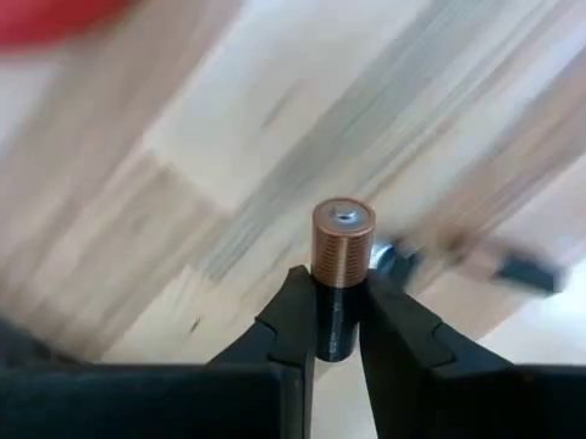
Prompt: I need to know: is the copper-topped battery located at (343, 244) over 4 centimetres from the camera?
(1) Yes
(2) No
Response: (1)

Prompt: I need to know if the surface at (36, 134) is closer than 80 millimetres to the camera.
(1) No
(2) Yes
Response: (1)

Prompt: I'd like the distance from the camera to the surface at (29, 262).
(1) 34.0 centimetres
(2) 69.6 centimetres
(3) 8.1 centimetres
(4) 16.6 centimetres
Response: (4)

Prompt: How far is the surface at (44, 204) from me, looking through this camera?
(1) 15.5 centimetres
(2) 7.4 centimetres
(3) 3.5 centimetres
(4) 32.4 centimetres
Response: (1)

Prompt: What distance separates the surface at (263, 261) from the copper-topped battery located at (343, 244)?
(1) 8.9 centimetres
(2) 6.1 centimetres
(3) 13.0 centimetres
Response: (1)

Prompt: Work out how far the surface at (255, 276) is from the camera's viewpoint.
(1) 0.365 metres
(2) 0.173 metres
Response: (2)

